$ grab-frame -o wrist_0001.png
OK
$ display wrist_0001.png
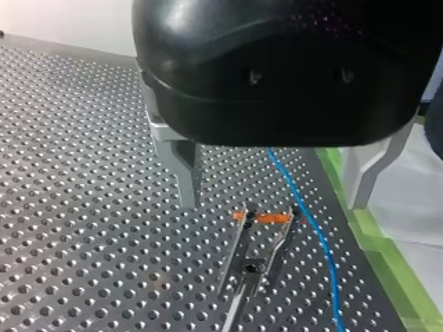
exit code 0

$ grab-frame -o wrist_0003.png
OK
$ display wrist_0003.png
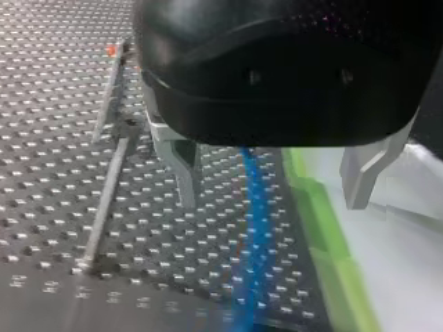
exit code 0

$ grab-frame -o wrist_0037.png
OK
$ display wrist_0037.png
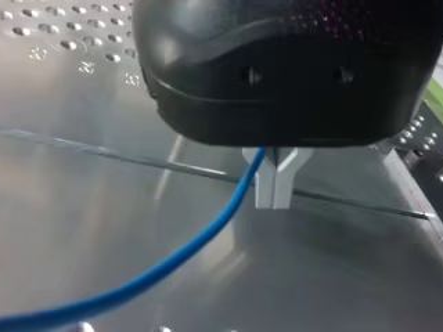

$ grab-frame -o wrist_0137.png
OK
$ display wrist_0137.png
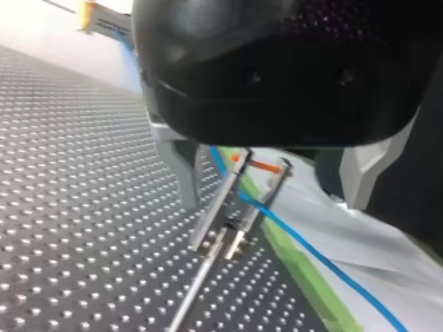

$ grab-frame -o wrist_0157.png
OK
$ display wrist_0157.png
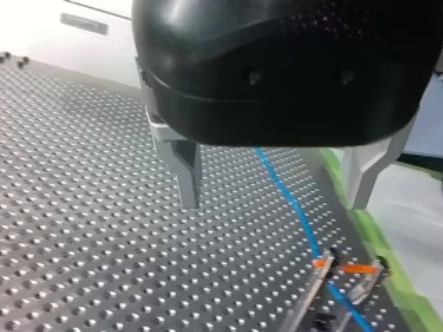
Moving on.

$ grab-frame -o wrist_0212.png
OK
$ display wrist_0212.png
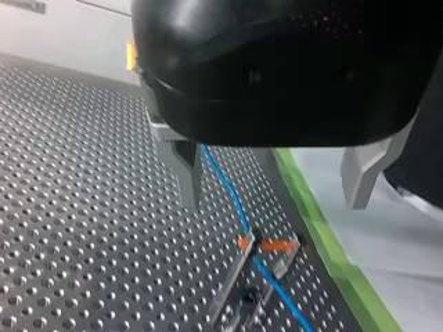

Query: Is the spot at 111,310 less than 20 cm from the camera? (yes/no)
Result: No
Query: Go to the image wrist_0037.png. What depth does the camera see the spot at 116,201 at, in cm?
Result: 13.9 cm
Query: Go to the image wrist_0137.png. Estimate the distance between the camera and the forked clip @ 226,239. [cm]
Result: 22.4 cm
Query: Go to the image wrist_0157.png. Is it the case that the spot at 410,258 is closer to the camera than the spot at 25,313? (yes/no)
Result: No
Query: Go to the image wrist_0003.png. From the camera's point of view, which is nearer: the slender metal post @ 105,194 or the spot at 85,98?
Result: The slender metal post @ 105,194
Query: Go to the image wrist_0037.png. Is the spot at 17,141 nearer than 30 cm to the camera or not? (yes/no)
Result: Yes
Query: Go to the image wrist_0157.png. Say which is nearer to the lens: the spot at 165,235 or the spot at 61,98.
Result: The spot at 165,235
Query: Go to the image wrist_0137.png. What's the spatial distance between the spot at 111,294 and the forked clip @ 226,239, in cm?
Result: 14.0 cm
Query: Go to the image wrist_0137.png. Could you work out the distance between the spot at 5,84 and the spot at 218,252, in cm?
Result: 48.5 cm
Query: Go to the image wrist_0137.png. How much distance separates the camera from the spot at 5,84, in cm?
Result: 58.5 cm
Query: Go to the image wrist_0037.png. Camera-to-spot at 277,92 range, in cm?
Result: 8.2 cm
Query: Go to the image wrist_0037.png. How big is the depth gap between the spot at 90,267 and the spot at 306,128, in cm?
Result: 3.0 cm
